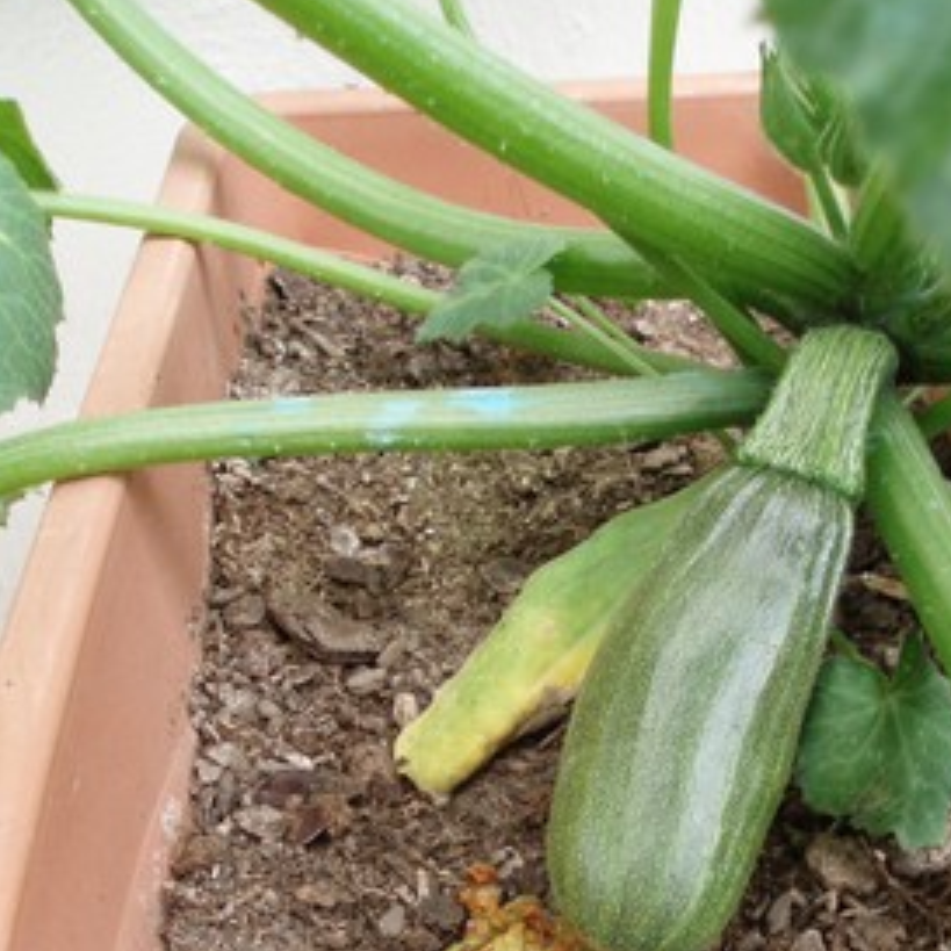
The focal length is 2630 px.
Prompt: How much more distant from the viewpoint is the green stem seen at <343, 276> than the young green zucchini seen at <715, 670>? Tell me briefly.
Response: Looks like 10.8cm.

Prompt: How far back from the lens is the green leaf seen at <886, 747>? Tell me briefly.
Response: Around 61.8cm.

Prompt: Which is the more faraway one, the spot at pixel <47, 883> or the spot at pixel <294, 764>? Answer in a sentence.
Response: The spot at pixel <294, 764> is the farther one.

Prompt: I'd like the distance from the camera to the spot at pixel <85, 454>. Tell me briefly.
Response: Approximately 63.1cm.

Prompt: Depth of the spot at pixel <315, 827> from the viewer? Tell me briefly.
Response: Approximately 66.1cm.

